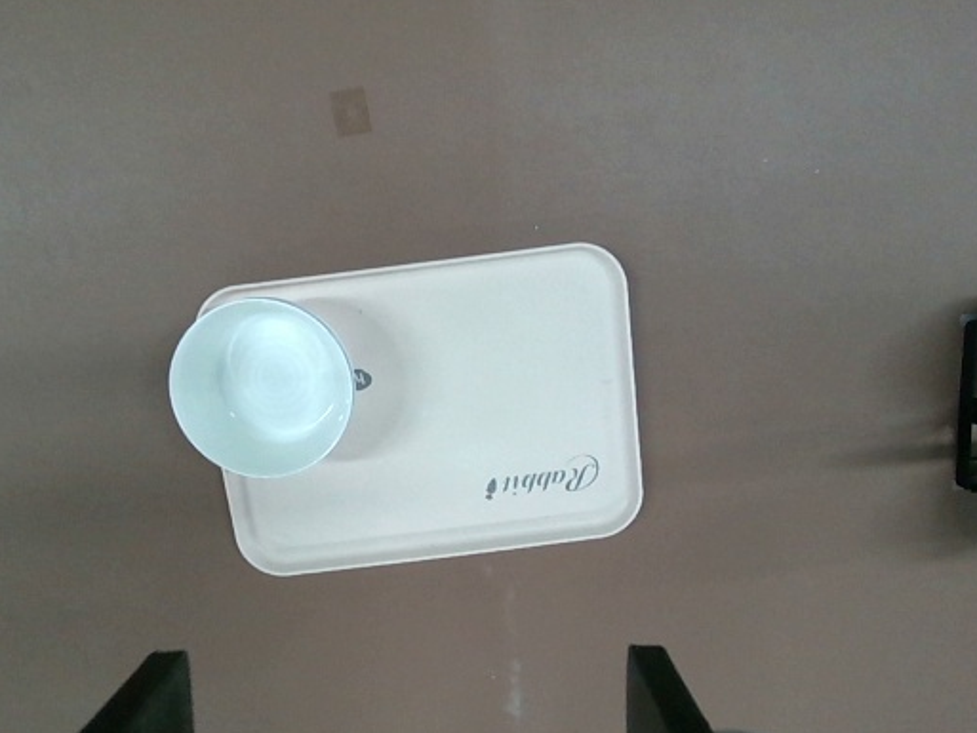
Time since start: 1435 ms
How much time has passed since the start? 1435 ms have passed since the start.
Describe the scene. A pale, round bowl sits at one end of a white rectangular tray with the word "Rabbit" printed on it upside down. The tray rests on a plain brownish surface. Dark gripper fingers show at the bottom edge, and part of a black object is visible at the right edge.
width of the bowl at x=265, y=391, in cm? 12 cm
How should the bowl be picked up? Gently, by its rim.
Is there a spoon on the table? No, there is no spoon in view.
